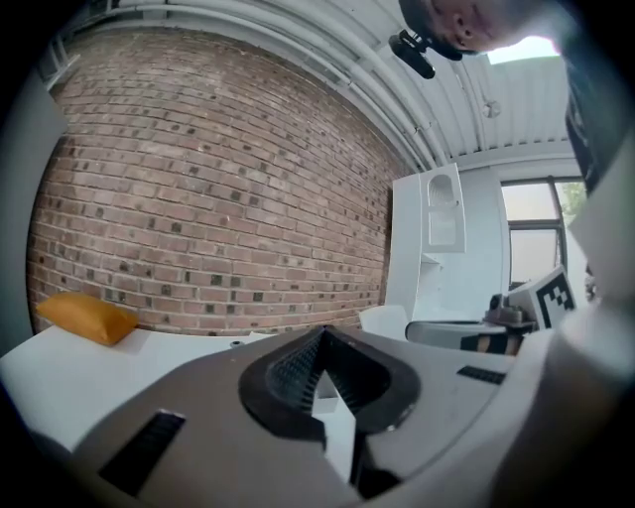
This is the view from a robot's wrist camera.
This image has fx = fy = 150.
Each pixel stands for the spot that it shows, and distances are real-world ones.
Based on this photo, what's the distance between pixel <396, 169> and pixel <371, 352>? Answer in a sentence.
Going straight from pixel <396, 169> to pixel <371, 352> covers 1811 millimeters.
Based on this photo, what's the distance between pixel <271, 317> and pixel <247, 363>? Answer in a sentence.
Going straight from pixel <271, 317> to pixel <247, 363> covers 670 millimeters.
Based on this photo, what's the distance between pixel <408, 199> and pixel <390, 137>? Answer in a sentence.
Going straight from pixel <408, 199> to pixel <390, 137> covers 908 millimeters.
Of pixel <350, 301> and pixel <271, 317>, is the latter farther from the camera?
no
How far into the scene is pixel <390, 137>, counting from the camera? Answer in a sentence.
The camera is separated from pixel <390, 137> by 1326 millimeters.
Which of pixel <408, 199> and pixel <396, 169> is at the greater distance from the camera? Answer in a sentence.
In terms of distance to the camera, between pixel <408, 199> and pixel <396, 169> the larger belongs to pixel <396, 169>.
